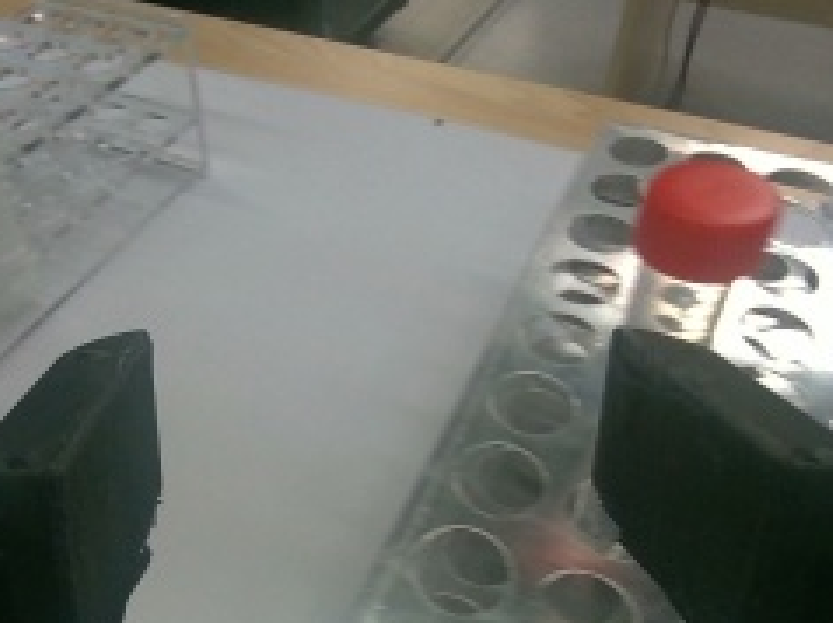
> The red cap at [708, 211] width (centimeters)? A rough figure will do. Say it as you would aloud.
Two centimetres.
